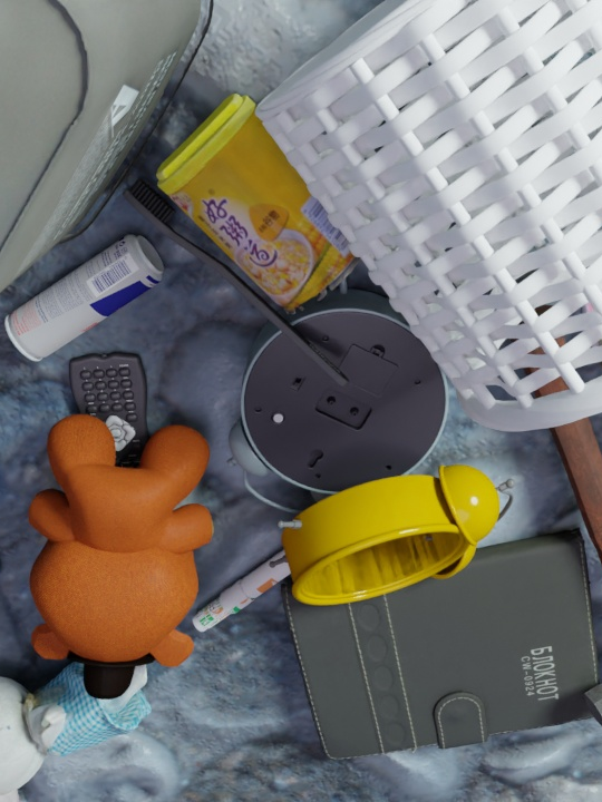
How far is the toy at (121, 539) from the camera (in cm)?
62.9
